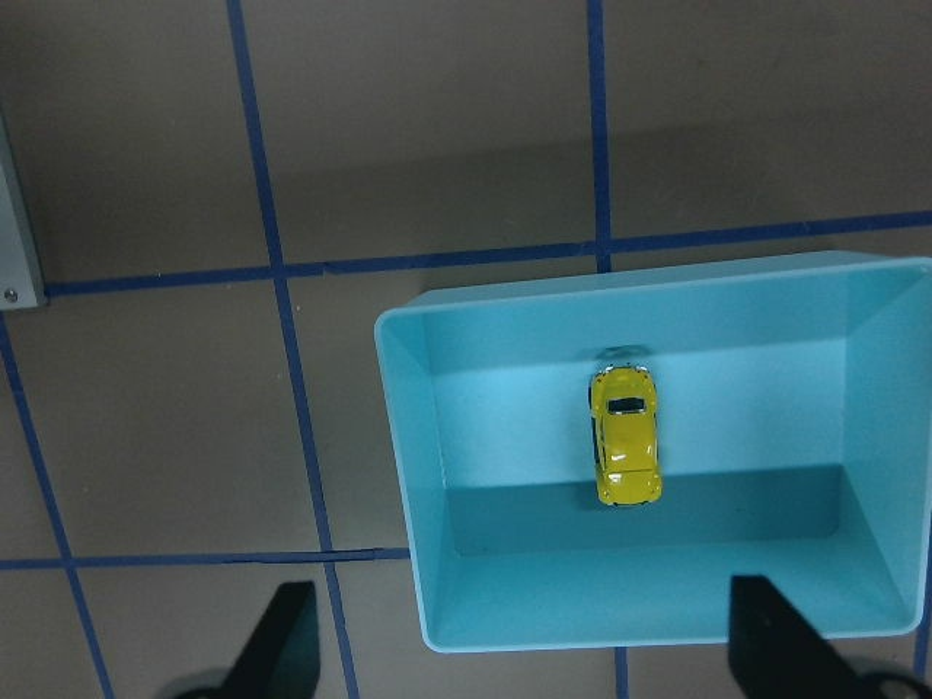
How far ahead of the fingertips, in the direction they point, is the car at column 622, row 392?
=> The approach depth from the fingertips to the car at column 622, row 392 is about 317 millimeters.
How much lateral travel brings the tool tip in line with the car at column 622, row 392?
=> Measured left/right from the fingertips, the car at column 622, row 392 sits 95 millimeters right.
